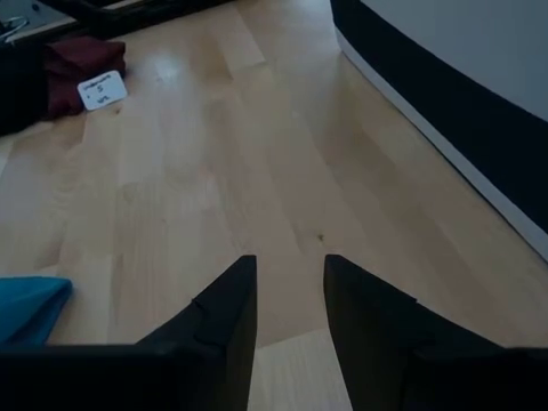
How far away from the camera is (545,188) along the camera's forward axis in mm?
184

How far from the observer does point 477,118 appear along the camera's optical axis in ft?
0.693

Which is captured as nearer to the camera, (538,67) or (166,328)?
(166,328)

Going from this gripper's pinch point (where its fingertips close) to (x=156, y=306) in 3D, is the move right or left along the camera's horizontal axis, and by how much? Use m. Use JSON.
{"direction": "left", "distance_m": 0.079}

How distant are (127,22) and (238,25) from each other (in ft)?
0.620

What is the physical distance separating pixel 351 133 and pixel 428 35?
4.10 inches

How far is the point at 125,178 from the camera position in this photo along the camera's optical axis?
1.066 feet

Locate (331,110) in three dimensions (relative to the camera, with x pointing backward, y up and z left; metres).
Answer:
(-0.341, 0.087, -0.052)

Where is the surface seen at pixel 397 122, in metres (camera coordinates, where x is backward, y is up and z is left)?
(-0.313, 0.069, -0.103)

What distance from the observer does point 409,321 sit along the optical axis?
0.067 meters

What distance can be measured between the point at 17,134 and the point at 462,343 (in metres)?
0.496

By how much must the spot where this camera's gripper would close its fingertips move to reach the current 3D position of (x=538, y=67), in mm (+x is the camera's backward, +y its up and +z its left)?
(-46, 75, -103)

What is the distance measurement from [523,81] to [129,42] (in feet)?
1.756

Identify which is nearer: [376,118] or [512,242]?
[512,242]

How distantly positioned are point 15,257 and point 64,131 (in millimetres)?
176

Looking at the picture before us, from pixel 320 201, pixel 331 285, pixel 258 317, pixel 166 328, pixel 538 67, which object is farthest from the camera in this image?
pixel 320 201

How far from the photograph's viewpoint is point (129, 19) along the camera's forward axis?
0.562m

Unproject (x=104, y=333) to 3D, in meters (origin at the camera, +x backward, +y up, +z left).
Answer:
(-0.222, -0.079, 0.105)

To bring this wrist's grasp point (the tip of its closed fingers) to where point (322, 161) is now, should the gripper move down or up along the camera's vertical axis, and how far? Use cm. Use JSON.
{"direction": "up", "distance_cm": 5.4}

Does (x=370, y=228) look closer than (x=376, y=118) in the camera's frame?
Yes

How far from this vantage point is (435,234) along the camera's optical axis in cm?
23.4

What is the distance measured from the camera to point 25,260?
10.84 inches

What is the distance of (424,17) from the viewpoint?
0.715 ft

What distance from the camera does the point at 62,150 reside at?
0.376 metres

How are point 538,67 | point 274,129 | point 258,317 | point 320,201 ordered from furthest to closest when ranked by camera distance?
point 274,129
point 320,201
point 258,317
point 538,67

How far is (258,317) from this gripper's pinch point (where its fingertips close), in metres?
0.115

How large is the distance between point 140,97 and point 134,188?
0.158 meters
